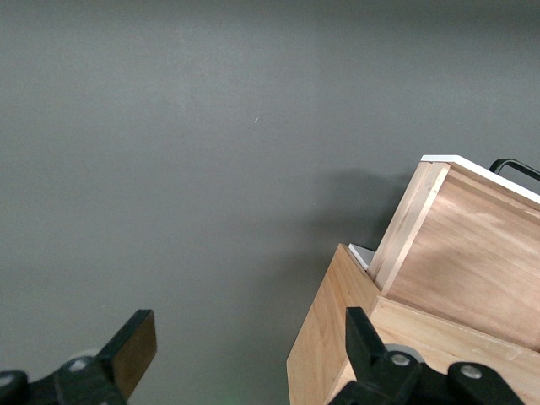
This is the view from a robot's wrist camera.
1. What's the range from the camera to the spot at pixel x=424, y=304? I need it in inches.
18.8 inches
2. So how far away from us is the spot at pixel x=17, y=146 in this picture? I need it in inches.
21.1 inches
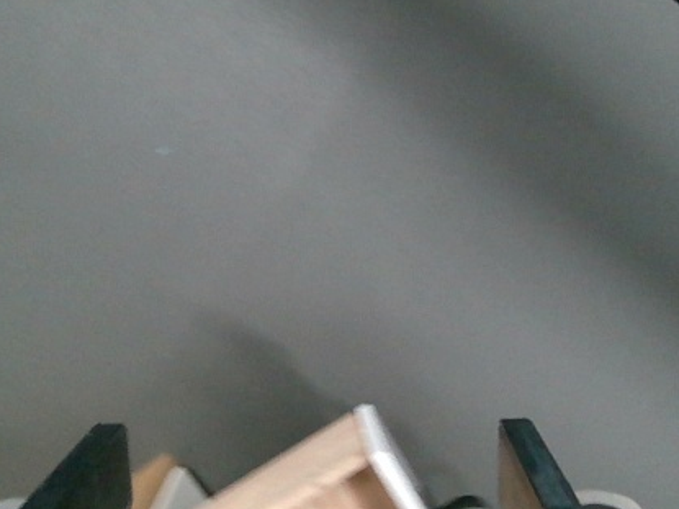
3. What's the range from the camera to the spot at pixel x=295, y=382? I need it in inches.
21.5 inches
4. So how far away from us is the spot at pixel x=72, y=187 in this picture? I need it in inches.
20.5 inches
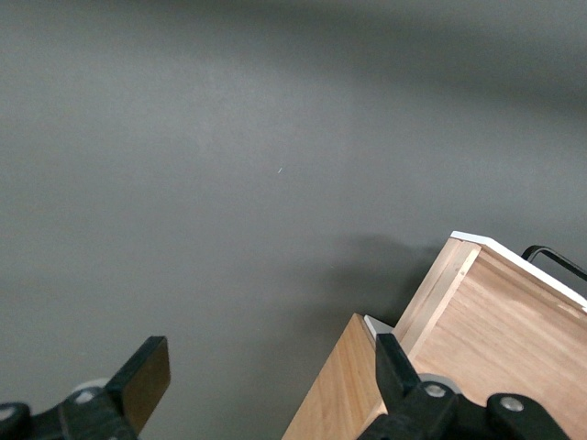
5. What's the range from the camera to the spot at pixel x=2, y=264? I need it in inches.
21.8 inches
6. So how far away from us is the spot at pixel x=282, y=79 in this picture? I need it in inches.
20.6 inches
